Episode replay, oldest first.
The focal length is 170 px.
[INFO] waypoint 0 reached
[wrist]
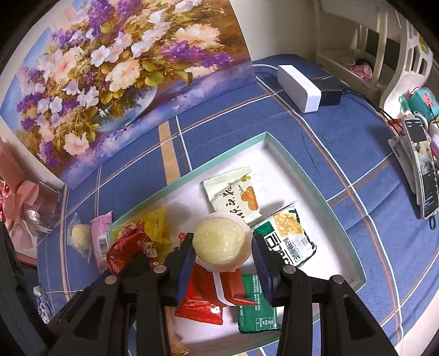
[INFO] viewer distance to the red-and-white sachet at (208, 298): 148mm
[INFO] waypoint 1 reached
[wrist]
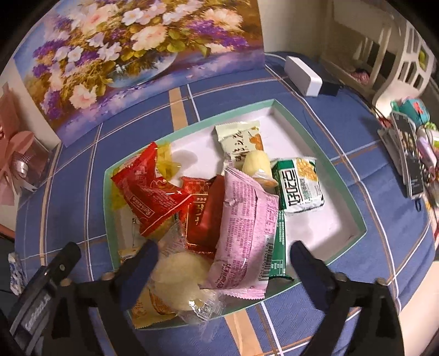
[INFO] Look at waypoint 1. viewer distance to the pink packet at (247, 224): 120mm
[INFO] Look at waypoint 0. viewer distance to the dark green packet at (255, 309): 139mm
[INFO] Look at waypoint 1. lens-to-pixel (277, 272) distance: 142mm
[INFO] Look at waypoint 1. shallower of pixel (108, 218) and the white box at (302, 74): pixel (108, 218)
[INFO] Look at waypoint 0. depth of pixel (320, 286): 64mm
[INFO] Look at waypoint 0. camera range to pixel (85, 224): 264mm
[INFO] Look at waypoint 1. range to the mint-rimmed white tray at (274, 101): 227mm
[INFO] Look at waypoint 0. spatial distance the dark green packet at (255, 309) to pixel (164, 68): 394mm
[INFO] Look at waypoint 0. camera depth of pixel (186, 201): 238mm
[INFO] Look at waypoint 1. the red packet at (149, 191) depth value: 148mm
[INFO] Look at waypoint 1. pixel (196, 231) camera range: 156mm
